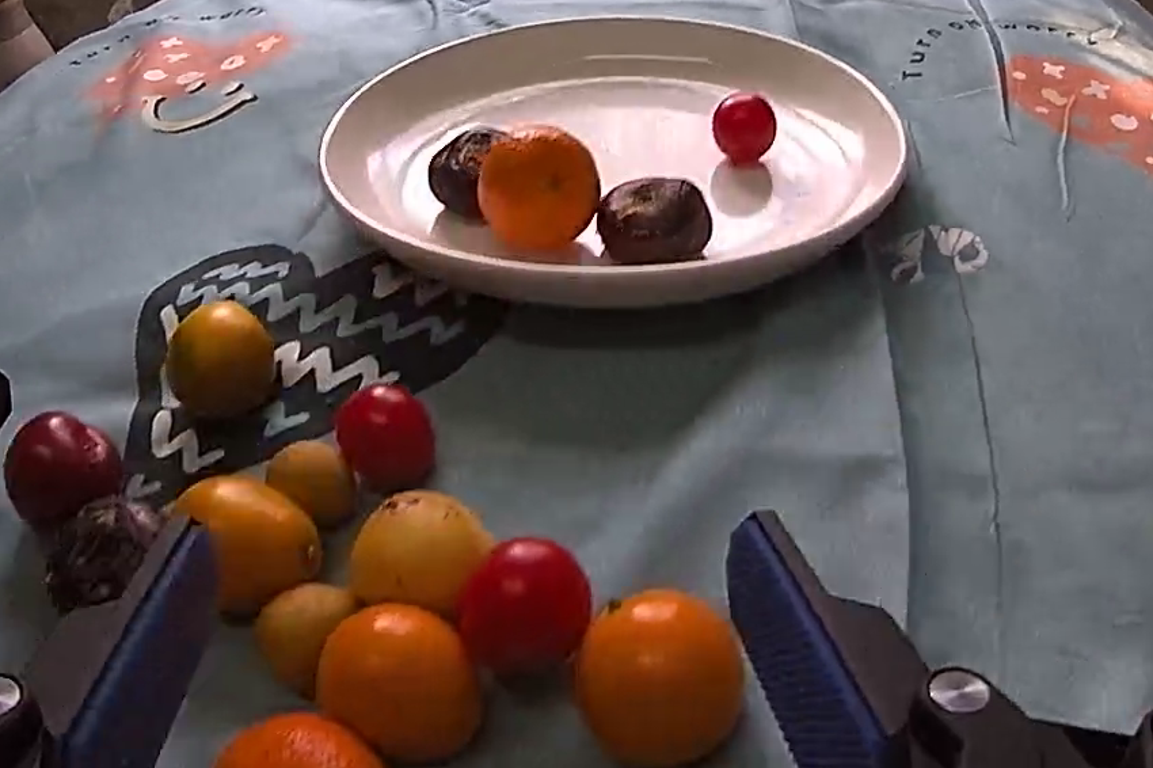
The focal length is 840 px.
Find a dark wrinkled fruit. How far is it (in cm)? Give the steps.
Position in the image: (653, 217)
Endpoints: (599, 228), (710, 212)
Size in the image = √((710 - 599)² + (228 - 212)²) = 112 px
Actual size ≈ 4.1 cm
Depth = focal length × actual size / size in the image = 840 × 4.1 / 112 = 30.7 cm
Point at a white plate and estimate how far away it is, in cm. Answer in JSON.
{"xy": [638, 88], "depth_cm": 42.6}
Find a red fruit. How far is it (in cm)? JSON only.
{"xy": [525, 603], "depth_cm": 17.4}
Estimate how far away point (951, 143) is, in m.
0.335
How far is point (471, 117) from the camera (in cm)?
41.9
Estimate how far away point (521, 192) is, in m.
0.307
